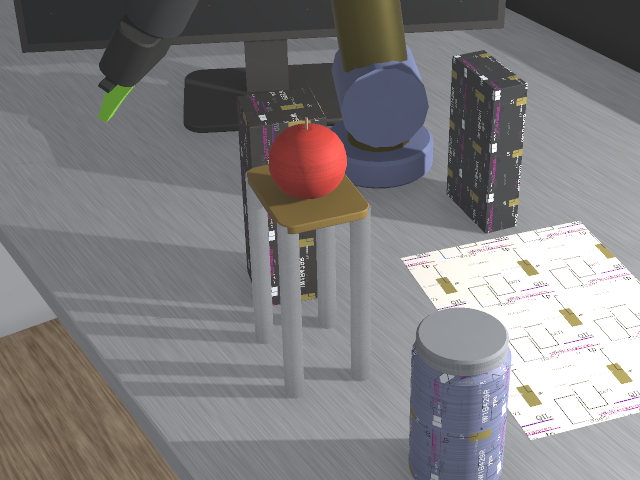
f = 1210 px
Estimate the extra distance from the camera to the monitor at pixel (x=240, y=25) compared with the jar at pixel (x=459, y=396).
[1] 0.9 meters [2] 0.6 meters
2
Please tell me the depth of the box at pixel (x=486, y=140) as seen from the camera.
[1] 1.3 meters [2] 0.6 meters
1
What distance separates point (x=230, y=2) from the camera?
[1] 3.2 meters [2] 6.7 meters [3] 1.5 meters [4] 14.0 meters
3
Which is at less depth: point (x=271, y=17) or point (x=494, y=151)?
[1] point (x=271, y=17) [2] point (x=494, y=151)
2
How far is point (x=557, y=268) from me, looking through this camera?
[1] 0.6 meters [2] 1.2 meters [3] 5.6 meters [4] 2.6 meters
2
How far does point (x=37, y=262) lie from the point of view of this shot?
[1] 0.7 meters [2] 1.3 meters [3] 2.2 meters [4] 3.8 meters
2
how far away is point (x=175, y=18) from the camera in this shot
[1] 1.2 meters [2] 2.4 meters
1
